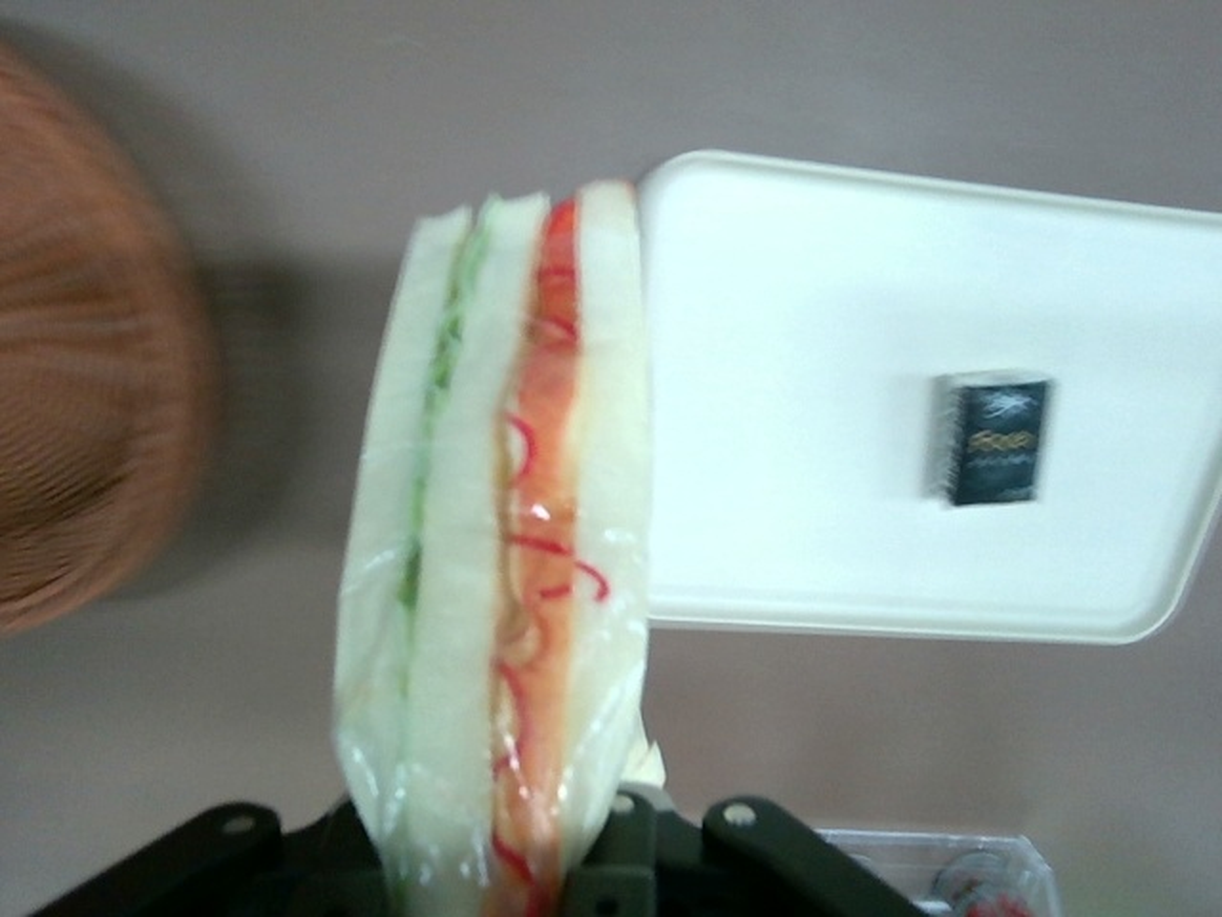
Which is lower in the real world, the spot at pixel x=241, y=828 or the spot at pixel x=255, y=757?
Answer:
spot at pixel x=255, y=757
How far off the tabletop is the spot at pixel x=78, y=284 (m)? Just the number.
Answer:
0.016
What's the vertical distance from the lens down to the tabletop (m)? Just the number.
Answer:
0.398
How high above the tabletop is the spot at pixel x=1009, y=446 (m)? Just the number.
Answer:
0.024
